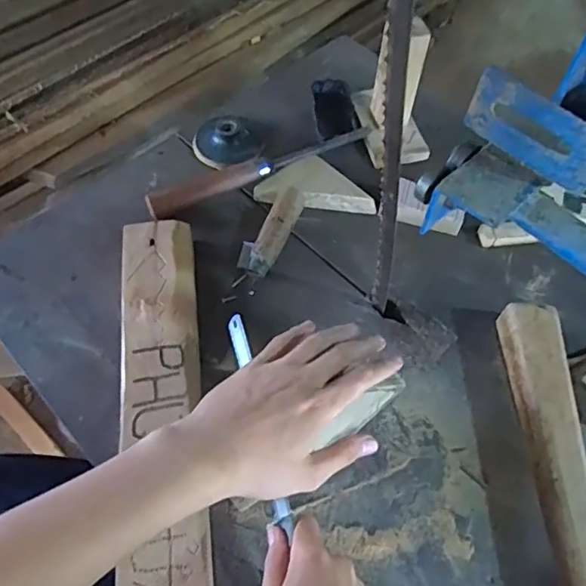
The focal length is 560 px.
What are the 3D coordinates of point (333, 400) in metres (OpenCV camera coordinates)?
(0.028, 0.074, 0.386)

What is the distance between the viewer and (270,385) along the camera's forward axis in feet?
1.26

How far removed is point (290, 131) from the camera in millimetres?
758

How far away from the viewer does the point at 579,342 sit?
58.2 centimetres

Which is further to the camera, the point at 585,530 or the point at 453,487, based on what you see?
the point at 453,487

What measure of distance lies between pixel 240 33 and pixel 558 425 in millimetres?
1386

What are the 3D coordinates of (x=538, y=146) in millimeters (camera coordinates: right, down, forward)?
(167, -100, 383)

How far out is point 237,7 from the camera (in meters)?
1.53

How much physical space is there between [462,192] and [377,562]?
0.32 meters

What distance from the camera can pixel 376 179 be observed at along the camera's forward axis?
71.4 centimetres

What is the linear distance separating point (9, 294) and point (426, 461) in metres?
0.47

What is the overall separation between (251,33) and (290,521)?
144.4cm

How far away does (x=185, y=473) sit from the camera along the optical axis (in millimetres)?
331

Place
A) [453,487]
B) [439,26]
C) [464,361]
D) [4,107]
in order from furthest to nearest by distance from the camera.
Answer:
[439,26] → [4,107] → [464,361] → [453,487]

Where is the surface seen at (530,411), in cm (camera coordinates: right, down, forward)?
(21.7, 10.9, 51.3)

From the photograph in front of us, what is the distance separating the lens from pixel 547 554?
0.48 m

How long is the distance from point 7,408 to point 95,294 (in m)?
0.85

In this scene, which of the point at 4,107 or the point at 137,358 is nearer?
the point at 137,358

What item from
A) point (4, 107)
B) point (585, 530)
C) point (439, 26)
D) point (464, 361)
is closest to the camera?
point (585, 530)

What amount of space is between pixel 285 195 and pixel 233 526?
1.160 ft

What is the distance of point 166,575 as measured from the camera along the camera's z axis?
0.44 m

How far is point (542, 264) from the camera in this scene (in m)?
0.65
